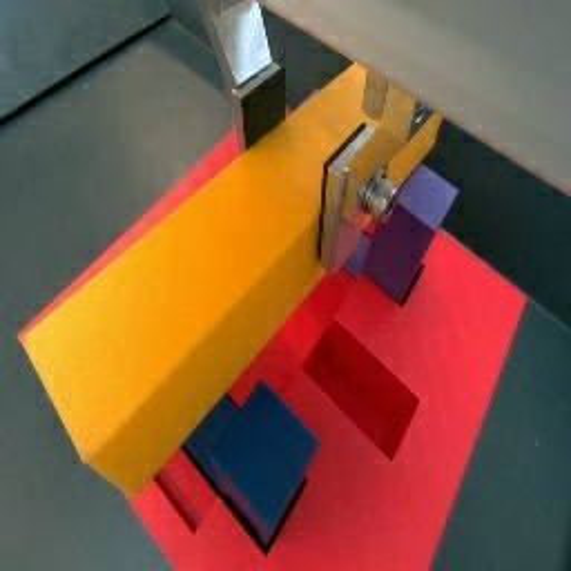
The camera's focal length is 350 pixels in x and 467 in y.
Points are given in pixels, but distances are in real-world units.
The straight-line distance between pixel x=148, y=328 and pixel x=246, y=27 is 8 centimeters.
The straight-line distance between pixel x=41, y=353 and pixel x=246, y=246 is 6 centimeters.
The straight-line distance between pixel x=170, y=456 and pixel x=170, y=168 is 27 centimeters.
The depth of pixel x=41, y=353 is 9 centimeters.
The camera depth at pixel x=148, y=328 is 10 centimeters.
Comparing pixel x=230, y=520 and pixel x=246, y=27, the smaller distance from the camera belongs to pixel x=246, y=27.
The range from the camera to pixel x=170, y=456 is 11 centimeters.
